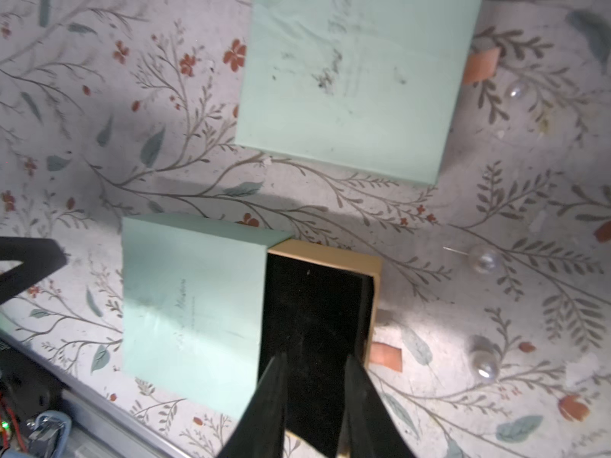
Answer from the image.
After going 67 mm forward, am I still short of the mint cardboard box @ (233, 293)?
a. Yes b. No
b
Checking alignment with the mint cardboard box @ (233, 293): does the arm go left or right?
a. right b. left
b
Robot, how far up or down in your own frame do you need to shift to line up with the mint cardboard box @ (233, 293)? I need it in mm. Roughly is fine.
3 mm up
